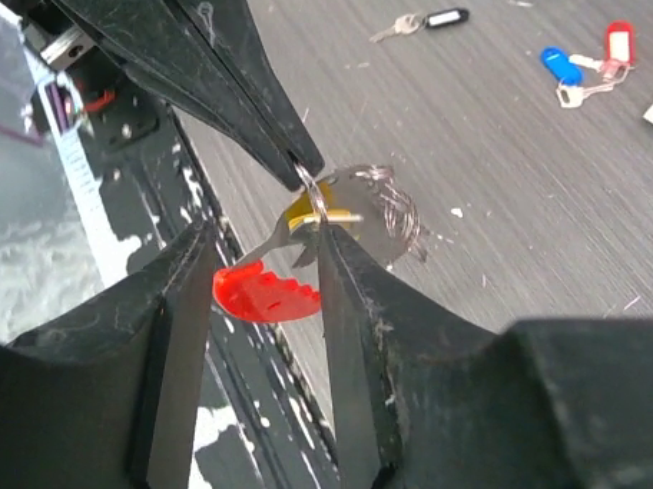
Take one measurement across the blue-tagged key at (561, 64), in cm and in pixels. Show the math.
Physical size ~ 4.5 cm
Endpoints: (548, 48), (576, 84)
Apparent size = sqrt((576 - 548)**2 + (84 - 48)**2) = 46 px
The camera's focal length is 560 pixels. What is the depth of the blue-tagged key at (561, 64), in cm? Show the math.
Distance = focal length * physical size / apparent size = 560 * 4.5 / 46 = 54.8 cm
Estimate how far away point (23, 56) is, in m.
0.700
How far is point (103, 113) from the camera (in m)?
0.629
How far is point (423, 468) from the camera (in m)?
0.058
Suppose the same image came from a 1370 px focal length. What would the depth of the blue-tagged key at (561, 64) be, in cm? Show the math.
Distance = focal length * physical size / apparent size = 1370 * 4.5 / 46 = 134.0 cm
